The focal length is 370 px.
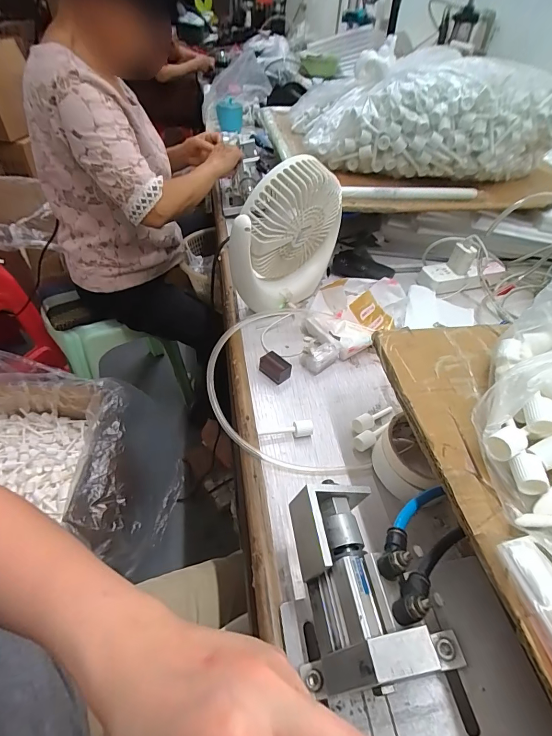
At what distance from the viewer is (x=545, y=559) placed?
20.4 centimetres

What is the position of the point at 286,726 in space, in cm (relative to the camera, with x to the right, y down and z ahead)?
(0.4, 13.1, 13.5)

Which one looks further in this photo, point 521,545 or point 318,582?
point 318,582

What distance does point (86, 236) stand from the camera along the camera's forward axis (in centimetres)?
81.0

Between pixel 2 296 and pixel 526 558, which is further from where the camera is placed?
pixel 2 296

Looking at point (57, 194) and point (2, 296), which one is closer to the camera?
point (57, 194)

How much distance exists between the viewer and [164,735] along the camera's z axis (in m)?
0.14

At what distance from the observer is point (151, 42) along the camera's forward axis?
527mm

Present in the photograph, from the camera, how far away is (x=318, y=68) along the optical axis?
87.27 inches

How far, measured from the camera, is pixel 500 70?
62.1 cm

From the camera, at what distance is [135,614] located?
7.55 inches

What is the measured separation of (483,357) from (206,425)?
2.894ft

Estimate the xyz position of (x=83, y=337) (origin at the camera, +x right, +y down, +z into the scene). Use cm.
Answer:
(-51.2, -8.2, 97.8)

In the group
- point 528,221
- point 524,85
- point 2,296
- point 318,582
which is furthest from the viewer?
point 2,296

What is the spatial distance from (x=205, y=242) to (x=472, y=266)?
770 mm

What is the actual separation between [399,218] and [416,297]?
23.4 cm

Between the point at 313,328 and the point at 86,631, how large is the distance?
448 mm

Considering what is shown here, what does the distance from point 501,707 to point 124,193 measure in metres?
0.78

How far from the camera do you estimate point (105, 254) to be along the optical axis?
82.1cm

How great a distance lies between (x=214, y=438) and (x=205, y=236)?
2.014 ft

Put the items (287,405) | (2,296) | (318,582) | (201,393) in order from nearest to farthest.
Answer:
(318,582) < (287,405) < (2,296) < (201,393)

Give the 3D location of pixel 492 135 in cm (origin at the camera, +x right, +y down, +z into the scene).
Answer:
(37.2, -39.8, 63.2)

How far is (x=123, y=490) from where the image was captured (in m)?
0.65
